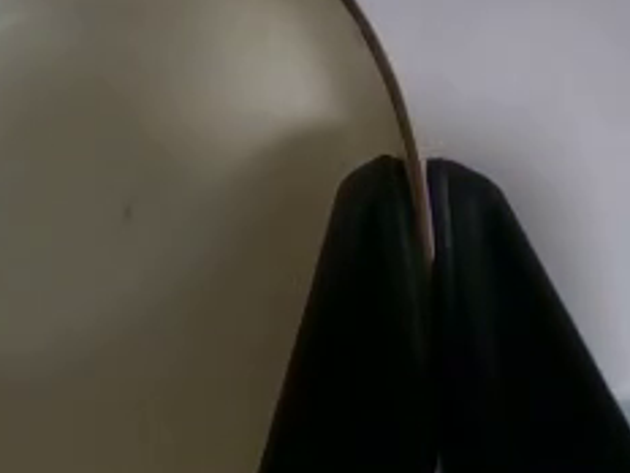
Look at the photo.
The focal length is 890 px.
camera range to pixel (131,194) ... 162mm
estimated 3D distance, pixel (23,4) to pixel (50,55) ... 11mm
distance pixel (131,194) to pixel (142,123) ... 13mm
